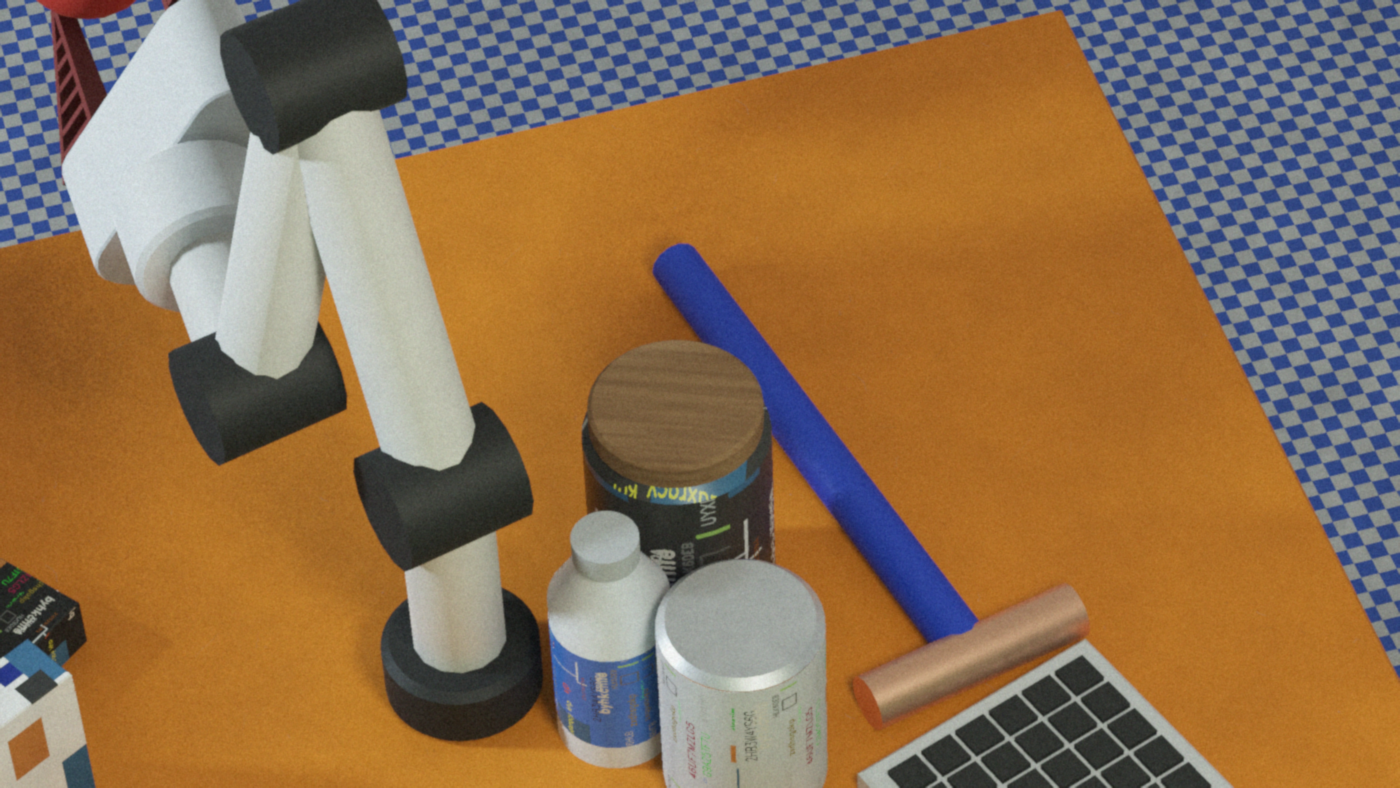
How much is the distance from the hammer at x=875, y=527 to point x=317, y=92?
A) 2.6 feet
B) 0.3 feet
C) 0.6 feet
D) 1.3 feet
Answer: D
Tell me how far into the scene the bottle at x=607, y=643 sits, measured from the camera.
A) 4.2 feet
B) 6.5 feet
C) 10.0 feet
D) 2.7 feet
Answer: B
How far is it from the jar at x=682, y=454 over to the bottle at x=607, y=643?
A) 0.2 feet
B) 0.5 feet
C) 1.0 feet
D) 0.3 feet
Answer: D
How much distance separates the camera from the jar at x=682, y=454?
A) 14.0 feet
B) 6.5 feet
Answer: B
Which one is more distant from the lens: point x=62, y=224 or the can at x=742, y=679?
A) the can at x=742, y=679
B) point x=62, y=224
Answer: B
